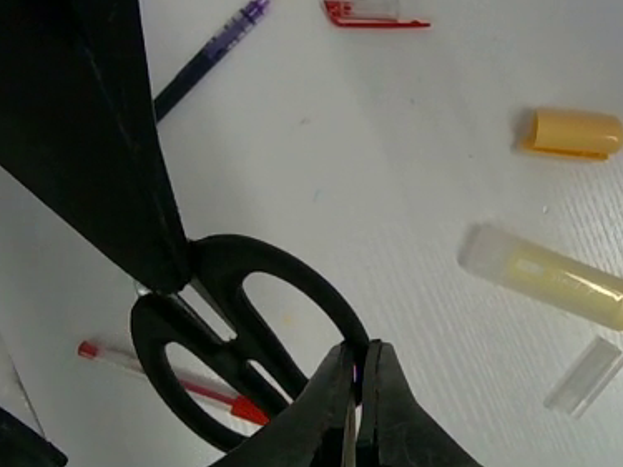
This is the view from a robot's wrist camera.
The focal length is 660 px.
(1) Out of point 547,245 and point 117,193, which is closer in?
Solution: point 117,193
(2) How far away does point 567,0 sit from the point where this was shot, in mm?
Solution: 300
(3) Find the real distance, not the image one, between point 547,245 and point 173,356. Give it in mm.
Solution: 194
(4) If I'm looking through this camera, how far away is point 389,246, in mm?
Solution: 318
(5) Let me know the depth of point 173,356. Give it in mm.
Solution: 339
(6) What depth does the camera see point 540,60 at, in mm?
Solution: 303
